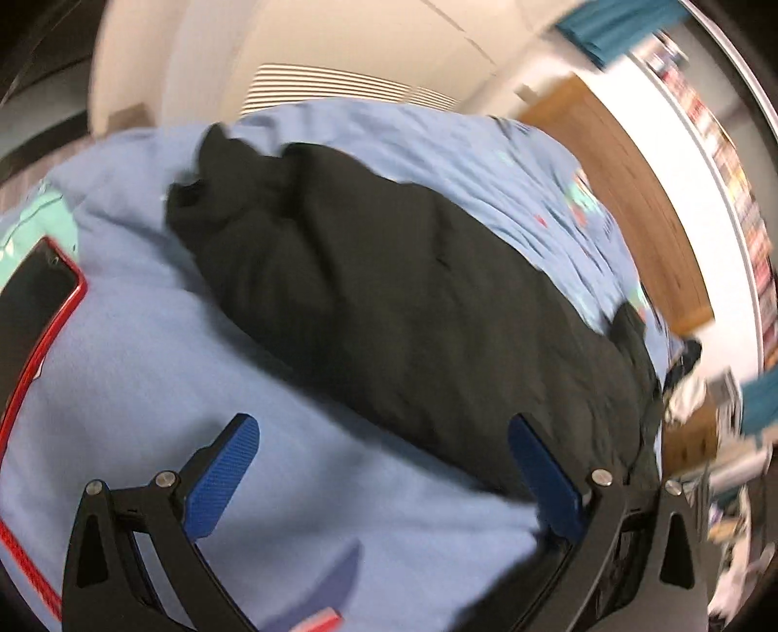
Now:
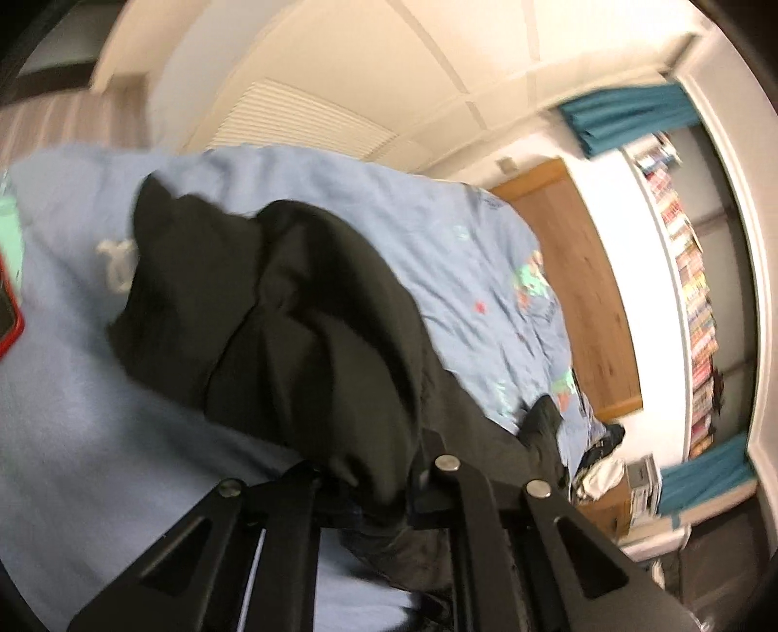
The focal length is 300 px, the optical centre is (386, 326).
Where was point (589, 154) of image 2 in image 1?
[600, 65]
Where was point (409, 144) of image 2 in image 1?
[425, 92]
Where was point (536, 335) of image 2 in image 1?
[599, 251]
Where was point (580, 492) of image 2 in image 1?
[667, 416]
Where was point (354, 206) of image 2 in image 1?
[398, 136]
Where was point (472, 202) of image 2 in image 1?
[504, 131]
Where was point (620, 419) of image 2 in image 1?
[695, 333]
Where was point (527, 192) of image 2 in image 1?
[553, 114]
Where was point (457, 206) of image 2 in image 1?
[492, 134]
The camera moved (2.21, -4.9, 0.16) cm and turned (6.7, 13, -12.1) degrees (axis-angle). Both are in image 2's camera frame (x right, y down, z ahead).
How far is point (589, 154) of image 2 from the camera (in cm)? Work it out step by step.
Match in image 1: (600, 65)
Lens distortion: too large to triangulate
Depth ≈ 109.0 cm
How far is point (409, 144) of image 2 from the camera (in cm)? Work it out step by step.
Match in image 1: (425, 92)
Lens distortion: too large to triangulate
Depth ≈ 104.5 cm
